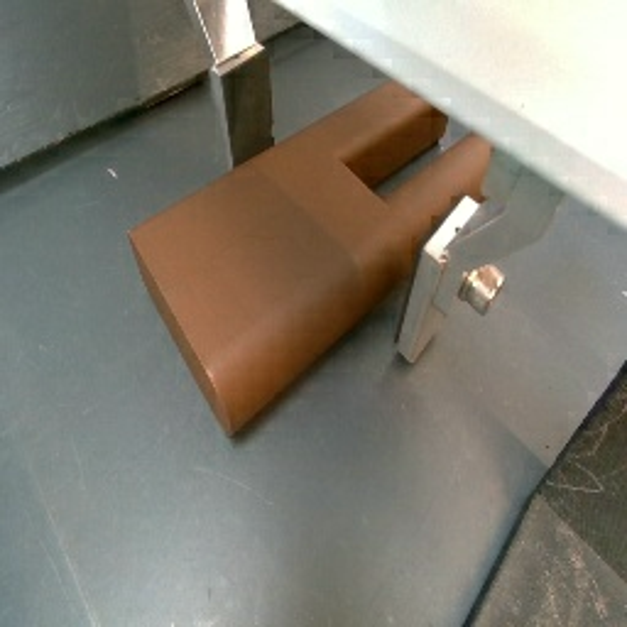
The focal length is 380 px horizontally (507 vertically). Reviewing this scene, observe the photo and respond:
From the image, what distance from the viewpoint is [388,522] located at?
107 millimetres

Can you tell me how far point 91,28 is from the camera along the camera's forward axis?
177 millimetres

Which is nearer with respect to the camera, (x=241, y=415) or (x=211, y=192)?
(x=241, y=415)

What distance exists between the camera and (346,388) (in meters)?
0.127

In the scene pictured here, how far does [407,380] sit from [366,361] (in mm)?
15

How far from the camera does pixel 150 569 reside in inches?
3.93

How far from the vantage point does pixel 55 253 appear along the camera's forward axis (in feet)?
0.496

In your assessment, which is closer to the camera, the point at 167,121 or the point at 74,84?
the point at 74,84

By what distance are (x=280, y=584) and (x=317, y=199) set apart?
0.299 feet

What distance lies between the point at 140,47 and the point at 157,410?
14.4 cm

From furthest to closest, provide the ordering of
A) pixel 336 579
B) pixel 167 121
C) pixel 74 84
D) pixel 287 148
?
1. pixel 167 121
2. pixel 74 84
3. pixel 287 148
4. pixel 336 579

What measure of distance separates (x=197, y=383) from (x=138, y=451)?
23 millimetres

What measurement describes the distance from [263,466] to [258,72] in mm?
118

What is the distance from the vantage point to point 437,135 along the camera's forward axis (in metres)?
0.186

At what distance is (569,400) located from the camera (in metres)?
0.127

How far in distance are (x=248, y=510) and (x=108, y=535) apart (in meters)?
0.038

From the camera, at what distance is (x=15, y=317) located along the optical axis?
0.136 meters

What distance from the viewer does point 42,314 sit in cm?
13.7

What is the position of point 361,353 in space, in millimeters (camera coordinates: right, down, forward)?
(19, 11, 133)

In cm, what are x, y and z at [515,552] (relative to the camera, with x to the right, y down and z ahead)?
(5.4, 4.6, 9.8)

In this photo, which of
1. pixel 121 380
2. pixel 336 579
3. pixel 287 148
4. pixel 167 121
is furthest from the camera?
pixel 167 121

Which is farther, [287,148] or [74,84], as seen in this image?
[74,84]

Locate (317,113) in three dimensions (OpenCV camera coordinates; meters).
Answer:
(0.006, -0.080, 0.204)
